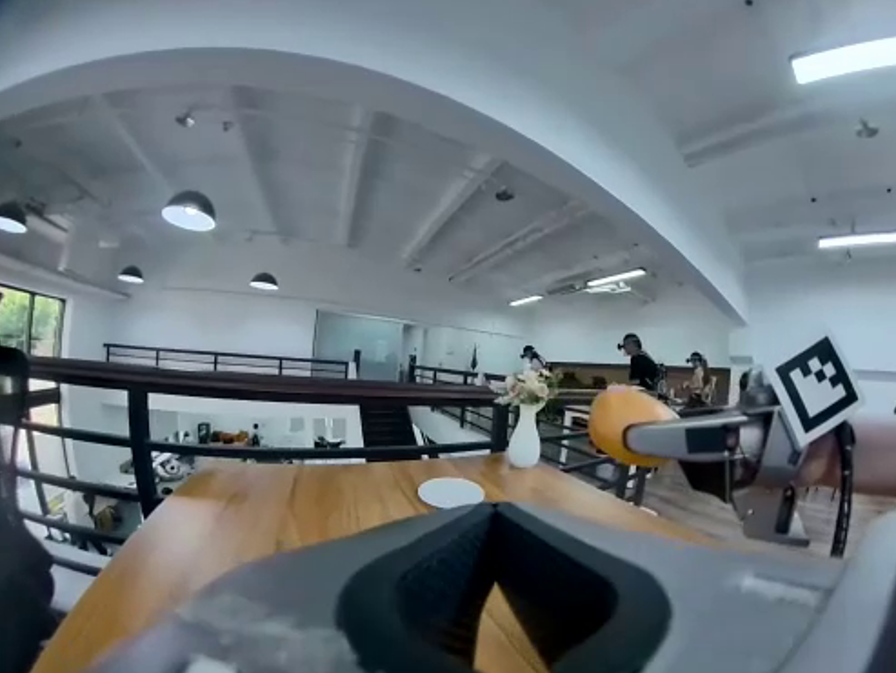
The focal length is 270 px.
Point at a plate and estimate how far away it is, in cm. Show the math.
Position in the image: (451, 492)
Endpoints: (418, 492), (484, 492)
Span in the image = 484 - 418 = 66 px
Physical span ≈ 16.0 cm
Depth = focal length · physical span / span in the image = 270 · 16.0 / 66 = 65.5 cm
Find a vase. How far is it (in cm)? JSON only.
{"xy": [526, 431], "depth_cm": 89.0}
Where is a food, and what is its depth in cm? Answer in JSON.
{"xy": [615, 421], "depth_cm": 22.7}
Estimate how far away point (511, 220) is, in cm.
425.1
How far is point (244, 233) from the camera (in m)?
4.405
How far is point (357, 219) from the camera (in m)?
4.631
